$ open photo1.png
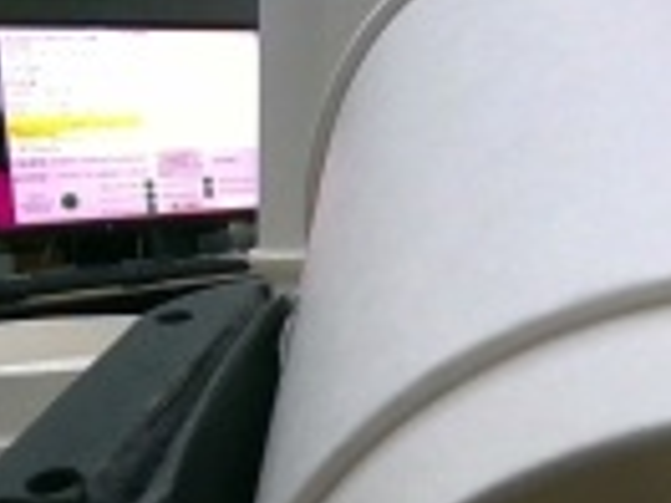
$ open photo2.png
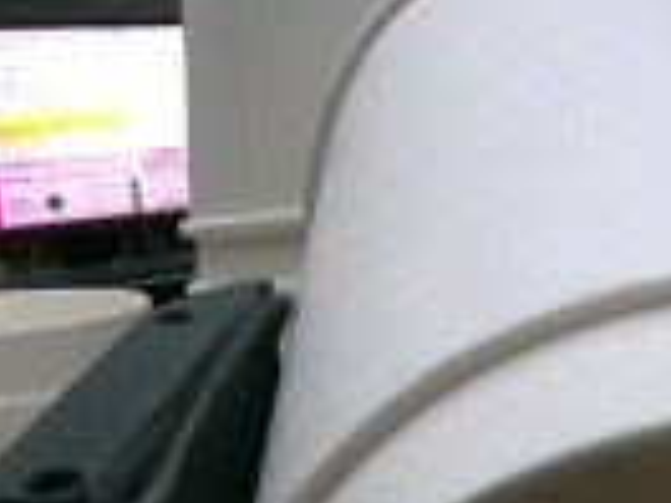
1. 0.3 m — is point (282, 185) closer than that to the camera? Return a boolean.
true
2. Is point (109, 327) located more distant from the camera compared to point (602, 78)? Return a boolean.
true
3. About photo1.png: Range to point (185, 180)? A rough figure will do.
2.2 m
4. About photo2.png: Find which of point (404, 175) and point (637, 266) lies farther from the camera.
point (404, 175)
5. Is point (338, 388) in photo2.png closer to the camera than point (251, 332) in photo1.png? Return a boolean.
true
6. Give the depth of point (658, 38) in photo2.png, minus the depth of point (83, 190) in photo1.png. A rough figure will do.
-2.0 m
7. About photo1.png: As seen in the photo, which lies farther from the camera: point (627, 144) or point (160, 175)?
point (160, 175)
